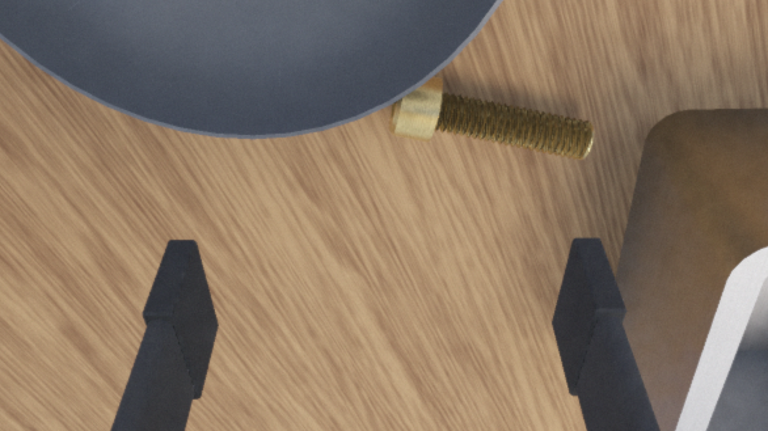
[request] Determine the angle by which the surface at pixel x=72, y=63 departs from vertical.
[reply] 5 deg
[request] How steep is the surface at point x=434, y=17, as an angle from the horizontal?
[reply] 62 deg
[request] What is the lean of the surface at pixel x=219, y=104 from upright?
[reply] 14 deg
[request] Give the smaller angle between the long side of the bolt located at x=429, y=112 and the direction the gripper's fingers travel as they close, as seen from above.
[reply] 12 deg
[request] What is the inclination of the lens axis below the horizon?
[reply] 54 deg
